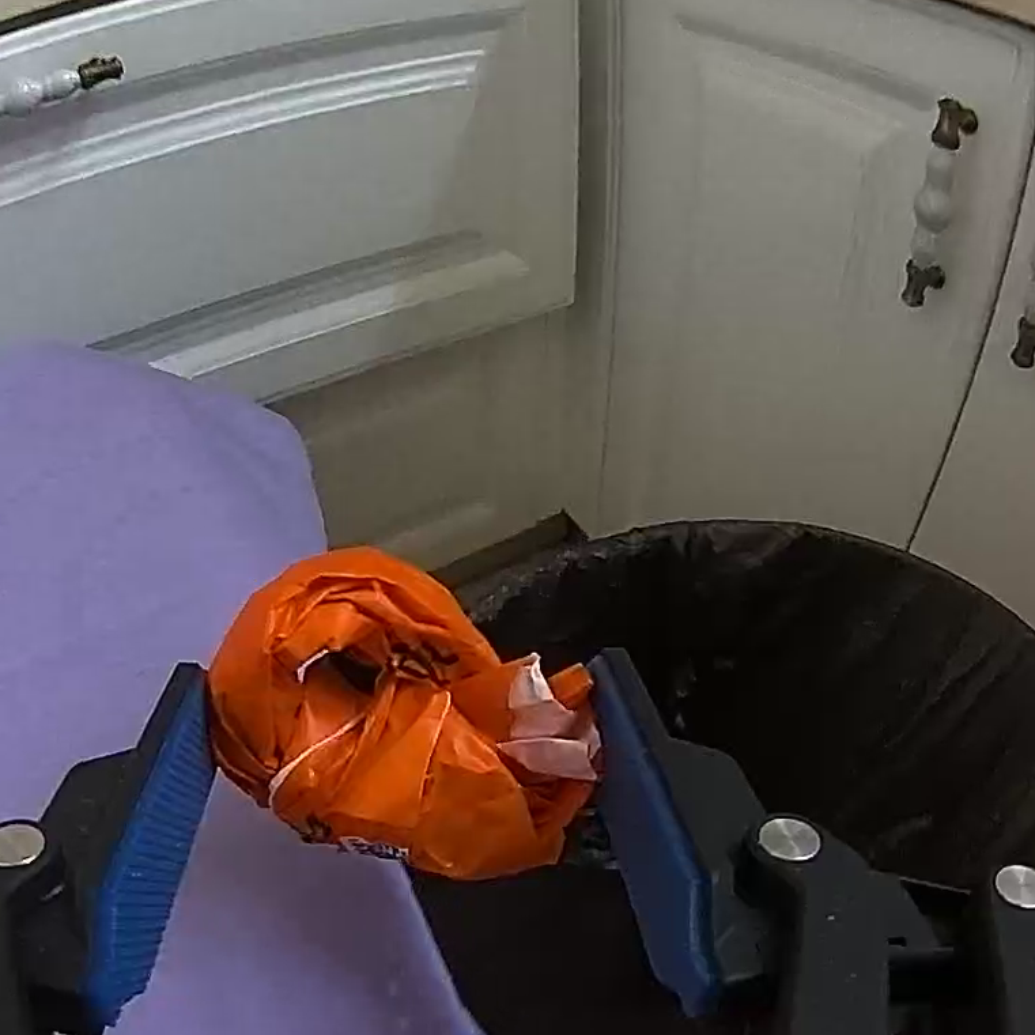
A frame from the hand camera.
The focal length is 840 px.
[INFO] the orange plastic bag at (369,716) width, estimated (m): 0.035
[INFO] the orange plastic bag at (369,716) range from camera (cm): 10.4
